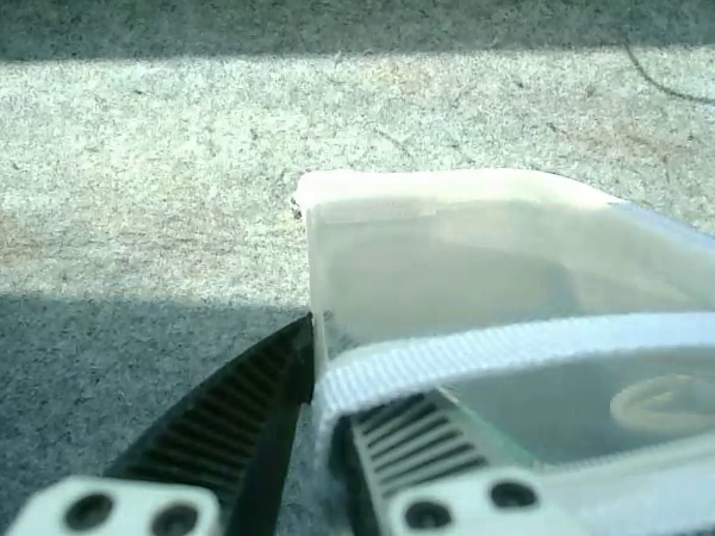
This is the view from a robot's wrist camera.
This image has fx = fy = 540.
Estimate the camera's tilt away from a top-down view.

11°

